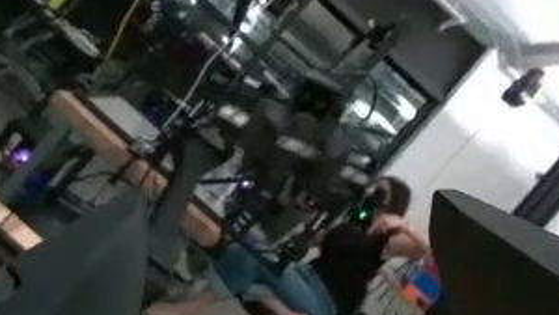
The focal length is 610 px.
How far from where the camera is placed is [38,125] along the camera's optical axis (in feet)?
8.215

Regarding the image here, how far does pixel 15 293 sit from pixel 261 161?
560 millimetres

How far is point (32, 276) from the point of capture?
0.071 metres

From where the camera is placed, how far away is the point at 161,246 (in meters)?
0.855

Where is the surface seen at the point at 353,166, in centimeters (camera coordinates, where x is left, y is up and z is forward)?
(-7.7, -0.9, 65.7)

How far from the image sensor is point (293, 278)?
8.790 ft

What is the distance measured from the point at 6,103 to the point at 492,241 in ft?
13.558

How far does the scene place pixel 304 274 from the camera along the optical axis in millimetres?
2714

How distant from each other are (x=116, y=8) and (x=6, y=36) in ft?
2.392

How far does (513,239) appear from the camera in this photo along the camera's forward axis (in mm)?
86

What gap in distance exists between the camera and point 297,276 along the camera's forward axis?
268.3 centimetres

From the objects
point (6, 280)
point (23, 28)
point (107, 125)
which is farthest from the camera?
point (23, 28)

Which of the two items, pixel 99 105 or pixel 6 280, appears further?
pixel 99 105

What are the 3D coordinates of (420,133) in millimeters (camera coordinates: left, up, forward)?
(-944, 171, 4183)

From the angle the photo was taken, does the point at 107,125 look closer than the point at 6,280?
No

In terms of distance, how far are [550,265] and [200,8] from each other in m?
3.973

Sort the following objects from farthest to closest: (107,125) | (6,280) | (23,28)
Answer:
(23,28) > (107,125) > (6,280)

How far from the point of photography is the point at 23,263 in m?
0.074

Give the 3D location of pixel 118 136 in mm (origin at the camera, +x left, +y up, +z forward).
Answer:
(561, 72, 2059)

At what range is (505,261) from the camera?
0.086 m

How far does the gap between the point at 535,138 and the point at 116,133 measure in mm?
3131

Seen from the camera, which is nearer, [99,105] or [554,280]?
[554,280]

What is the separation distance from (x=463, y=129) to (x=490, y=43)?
651 mm
